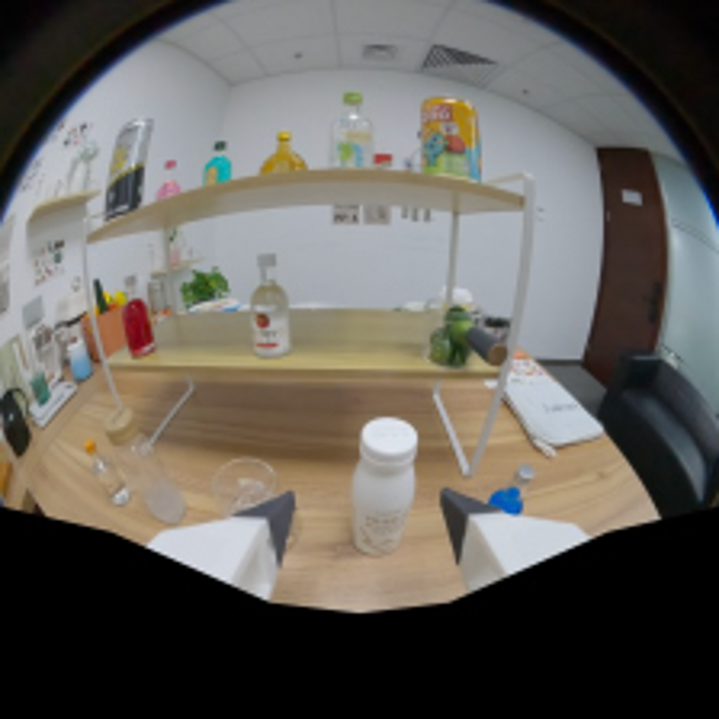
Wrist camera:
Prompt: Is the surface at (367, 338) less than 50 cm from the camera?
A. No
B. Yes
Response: B

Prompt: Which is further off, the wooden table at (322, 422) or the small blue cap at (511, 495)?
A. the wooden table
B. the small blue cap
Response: A

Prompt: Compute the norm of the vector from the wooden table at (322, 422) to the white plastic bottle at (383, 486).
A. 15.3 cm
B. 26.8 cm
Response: B

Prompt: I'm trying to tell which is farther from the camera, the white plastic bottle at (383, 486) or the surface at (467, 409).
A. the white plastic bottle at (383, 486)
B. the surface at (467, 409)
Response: B

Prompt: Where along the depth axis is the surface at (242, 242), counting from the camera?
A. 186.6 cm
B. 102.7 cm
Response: A

